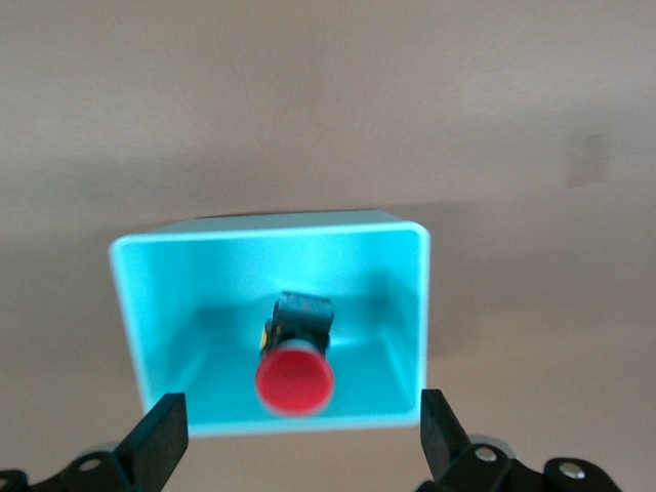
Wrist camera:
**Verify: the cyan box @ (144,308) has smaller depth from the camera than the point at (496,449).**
No.

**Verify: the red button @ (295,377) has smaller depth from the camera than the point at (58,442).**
Yes.

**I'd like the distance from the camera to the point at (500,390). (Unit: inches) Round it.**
Roughly 11 in.

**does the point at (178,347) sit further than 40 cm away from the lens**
No.

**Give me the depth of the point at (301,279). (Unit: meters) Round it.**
Roughly 0.26 m.

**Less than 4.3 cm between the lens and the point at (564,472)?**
No.

